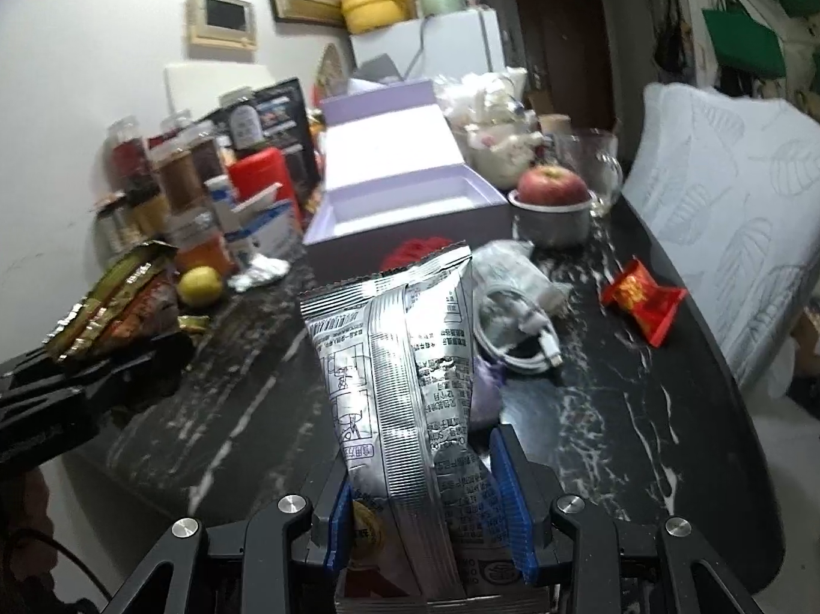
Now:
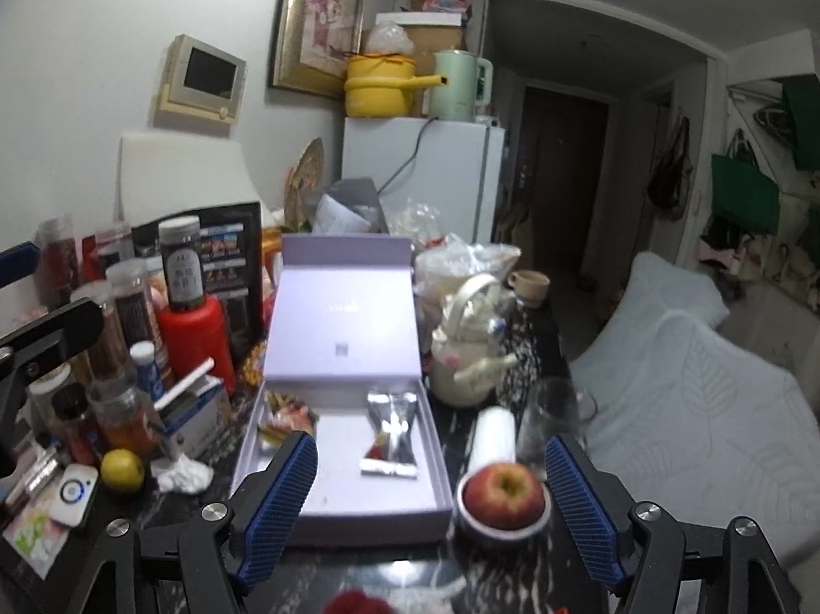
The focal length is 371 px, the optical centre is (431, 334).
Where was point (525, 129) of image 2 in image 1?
[527, 34]
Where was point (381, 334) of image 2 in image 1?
[422, 143]
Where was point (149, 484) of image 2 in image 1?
[227, 292]
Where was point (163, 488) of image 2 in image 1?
[241, 288]
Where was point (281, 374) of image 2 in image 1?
[342, 185]
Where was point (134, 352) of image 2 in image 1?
[208, 182]
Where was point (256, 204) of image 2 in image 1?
[296, 80]
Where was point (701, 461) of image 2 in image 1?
[733, 181]
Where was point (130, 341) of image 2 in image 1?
[203, 177]
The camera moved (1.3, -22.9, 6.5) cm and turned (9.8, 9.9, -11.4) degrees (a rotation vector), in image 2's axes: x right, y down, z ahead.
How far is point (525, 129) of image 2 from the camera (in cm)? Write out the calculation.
Match in image 1: (527, 34)
Lens distortion: too large to triangulate
Depth by eye ≈ 332.5 cm
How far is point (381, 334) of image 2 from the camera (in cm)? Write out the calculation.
Match in image 1: (422, 143)
Lens distortion: too large to triangulate
Depth by eye ≈ 54.9 cm
